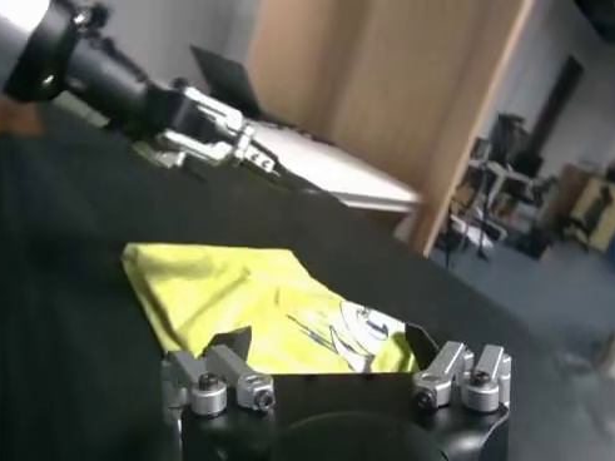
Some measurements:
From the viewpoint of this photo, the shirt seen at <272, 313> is 1.2 feet away.
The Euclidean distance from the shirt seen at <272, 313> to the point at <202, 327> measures 0.2 feet.
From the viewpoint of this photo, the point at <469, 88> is 4.6 feet away.
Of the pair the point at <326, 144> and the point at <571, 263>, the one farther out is the point at <571, 263>.
